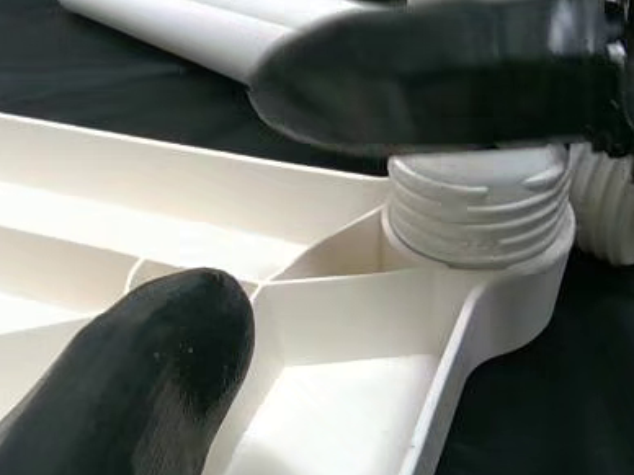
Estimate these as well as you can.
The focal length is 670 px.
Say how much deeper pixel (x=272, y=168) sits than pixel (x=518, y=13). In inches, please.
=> 4.9 inches
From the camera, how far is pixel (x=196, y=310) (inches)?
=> 3.3 inches
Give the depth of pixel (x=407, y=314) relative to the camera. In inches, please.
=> 7.0 inches
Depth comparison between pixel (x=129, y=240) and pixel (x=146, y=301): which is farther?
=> pixel (x=129, y=240)
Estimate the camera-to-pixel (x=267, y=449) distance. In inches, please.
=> 6.6 inches
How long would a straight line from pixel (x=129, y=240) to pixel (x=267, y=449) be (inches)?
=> 4.3 inches
